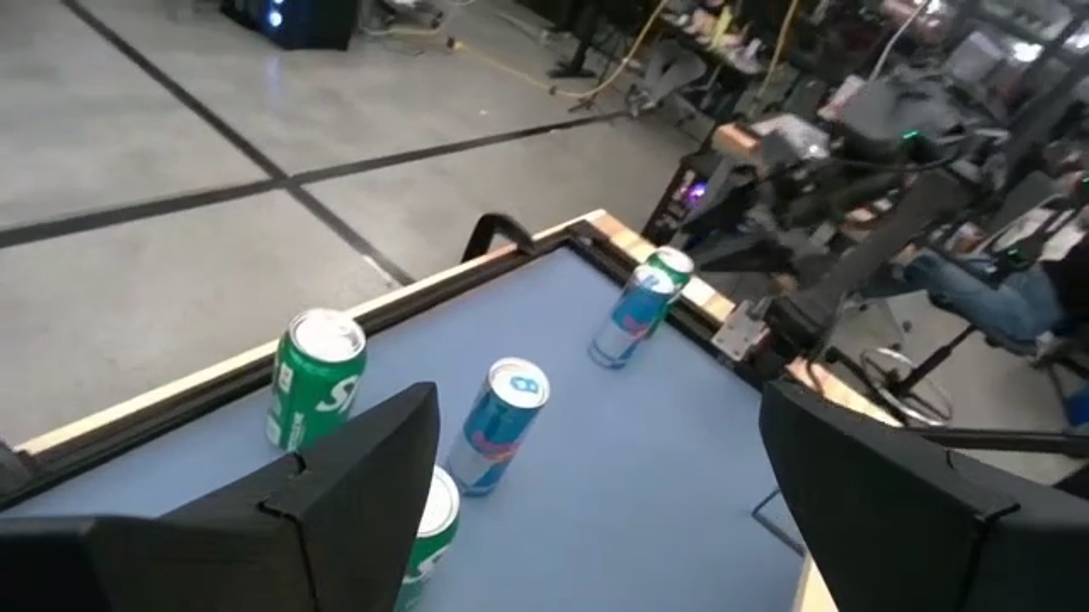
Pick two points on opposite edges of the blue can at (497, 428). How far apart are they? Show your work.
True span ≈ 4.6 cm
Edges: (471, 415), (521, 440)
Span in pixels = √((521 - 471)² + (440 - 415)²) = 56 px
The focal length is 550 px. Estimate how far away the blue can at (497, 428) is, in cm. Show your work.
Distance from the camera = focal length × true span / span in pixels = 550 × 4.6 / 56 = 45.2 cm
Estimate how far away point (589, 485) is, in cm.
57.0
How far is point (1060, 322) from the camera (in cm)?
174.3
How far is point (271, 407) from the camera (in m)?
0.44
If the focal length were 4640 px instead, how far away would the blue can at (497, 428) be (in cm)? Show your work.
Distance from the camera = focal length × true span / span in pixels = 4640 × 4.6 / 56 = 381.1 cm
